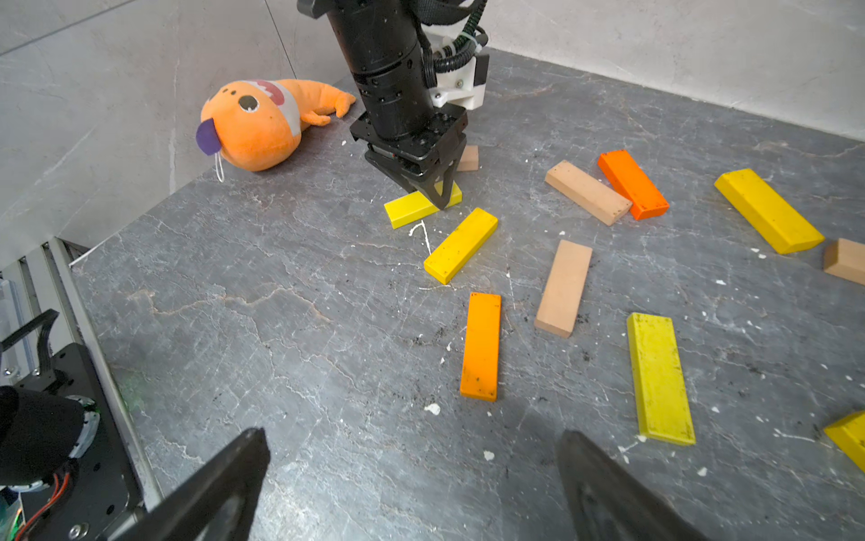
From where the fingers are now, what move reaches the orange plush near 253,126? Give all three directions. Answer in cm. Answer in JSON. Positive means right and up and forward. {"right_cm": -21, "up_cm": 7, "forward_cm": 35}
Find the left/right offset of the orange block near 483,346 relative to the tips of the gripper. Answer in cm. Answer in JSON. Positive means right. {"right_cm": 6}
How far is the orange block near 483,346 beyond where the jaws currently end, along the gripper axis? Answer in cm. Answer in JSON. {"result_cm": 14}
